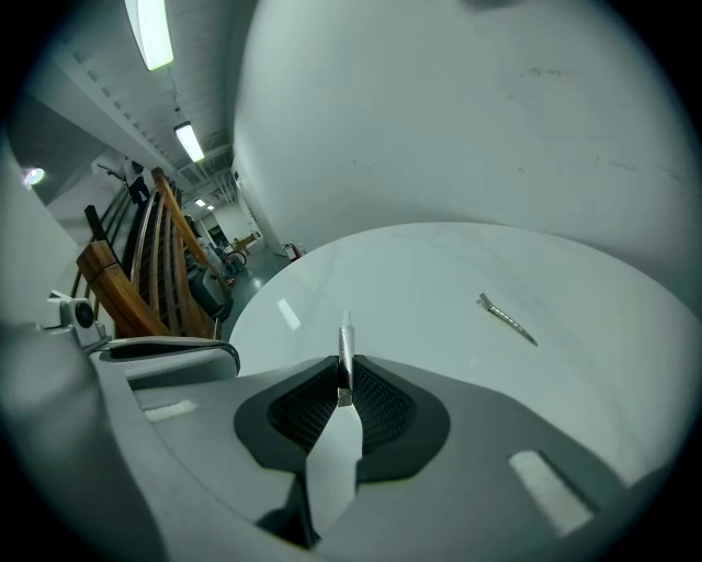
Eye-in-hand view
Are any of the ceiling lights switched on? Yes, they are on.
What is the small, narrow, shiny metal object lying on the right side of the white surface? It looks like a metal hair clip.
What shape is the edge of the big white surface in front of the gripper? Rounded, like a circle
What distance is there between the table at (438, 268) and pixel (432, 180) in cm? 26.6 cm or so.
